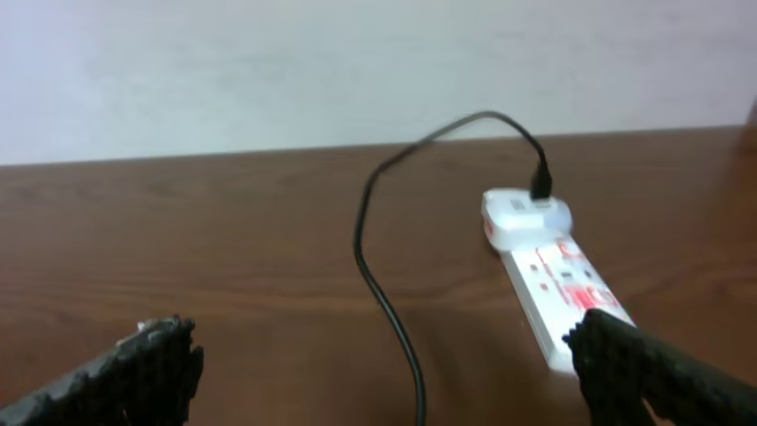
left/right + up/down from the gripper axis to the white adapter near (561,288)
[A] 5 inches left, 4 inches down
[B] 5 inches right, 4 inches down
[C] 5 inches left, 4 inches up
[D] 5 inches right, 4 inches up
B
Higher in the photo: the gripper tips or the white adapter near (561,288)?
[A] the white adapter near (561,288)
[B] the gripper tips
A
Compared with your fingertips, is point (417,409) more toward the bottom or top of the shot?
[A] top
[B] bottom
B
